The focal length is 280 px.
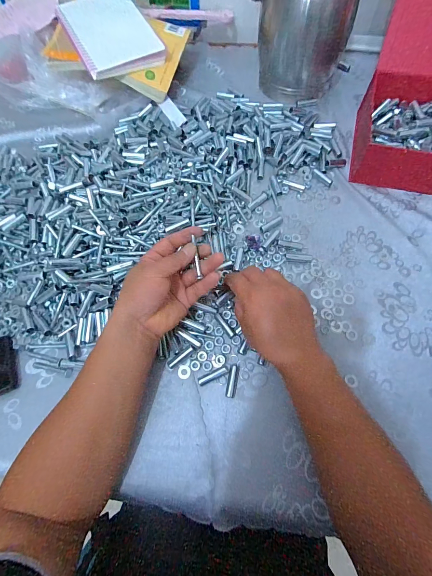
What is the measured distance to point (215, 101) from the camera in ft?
1.84

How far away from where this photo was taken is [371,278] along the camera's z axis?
41.3 centimetres

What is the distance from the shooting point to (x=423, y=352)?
0.37m

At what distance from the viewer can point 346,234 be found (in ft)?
1.46

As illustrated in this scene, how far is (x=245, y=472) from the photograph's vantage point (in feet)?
1.09

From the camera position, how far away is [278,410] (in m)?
0.36

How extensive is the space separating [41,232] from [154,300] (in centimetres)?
26.1

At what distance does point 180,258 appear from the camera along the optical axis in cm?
33.1

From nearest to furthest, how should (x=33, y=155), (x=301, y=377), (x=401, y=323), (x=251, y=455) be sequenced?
(x=301, y=377) → (x=251, y=455) → (x=401, y=323) → (x=33, y=155)

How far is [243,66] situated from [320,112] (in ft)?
0.73

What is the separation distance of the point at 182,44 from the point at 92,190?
0.37m

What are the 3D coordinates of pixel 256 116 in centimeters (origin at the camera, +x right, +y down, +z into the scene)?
(7.4, -31.7, 51.5)

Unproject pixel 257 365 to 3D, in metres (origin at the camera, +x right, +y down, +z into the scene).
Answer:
(0.055, 0.102, 0.374)

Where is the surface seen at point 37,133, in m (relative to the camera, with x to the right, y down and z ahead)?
(-0.360, -0.312, 0.567)

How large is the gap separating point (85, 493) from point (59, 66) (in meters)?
0.74

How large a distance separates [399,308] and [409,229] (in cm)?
13.7

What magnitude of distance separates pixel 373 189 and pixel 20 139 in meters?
0.68

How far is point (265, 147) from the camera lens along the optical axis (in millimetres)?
494

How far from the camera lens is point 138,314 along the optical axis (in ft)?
1.02

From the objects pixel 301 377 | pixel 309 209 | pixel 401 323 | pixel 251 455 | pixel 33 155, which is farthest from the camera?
pixel 33 155

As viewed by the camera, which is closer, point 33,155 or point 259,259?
point 259,259

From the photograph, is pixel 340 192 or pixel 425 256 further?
pixel 340 192

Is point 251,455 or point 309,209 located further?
point 309,209
